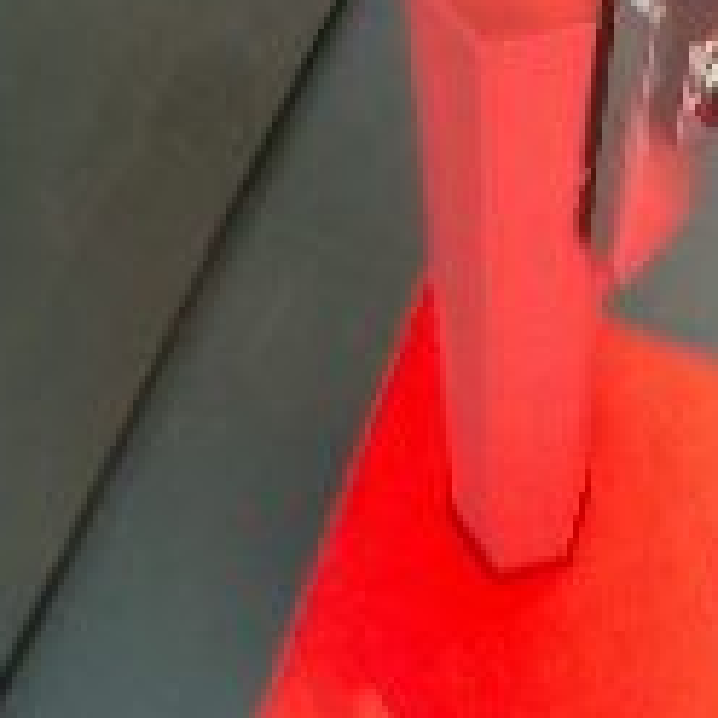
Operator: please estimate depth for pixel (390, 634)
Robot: Roughly 21.3 cm.
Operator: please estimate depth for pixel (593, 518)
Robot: Roughly 22.0 cm.
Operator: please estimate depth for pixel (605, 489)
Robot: Roughly 22.3 cm.
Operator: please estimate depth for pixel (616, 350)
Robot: Roughly 23.8 cm.
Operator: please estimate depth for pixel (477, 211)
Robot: Roughly 13.3 cm.
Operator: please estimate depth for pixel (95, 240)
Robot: Roughly 29.5 cm.
